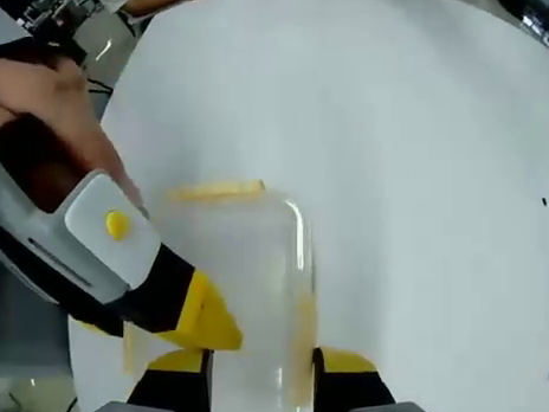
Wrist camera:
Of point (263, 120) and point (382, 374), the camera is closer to point (382, 374).
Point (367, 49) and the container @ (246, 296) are 31.6cm apart.
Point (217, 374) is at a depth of 16.9cm.
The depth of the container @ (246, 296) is 18.8cm.
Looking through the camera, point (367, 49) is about 25.9cm away.
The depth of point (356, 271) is 18.1cm.
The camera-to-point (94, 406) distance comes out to 16.8cm.
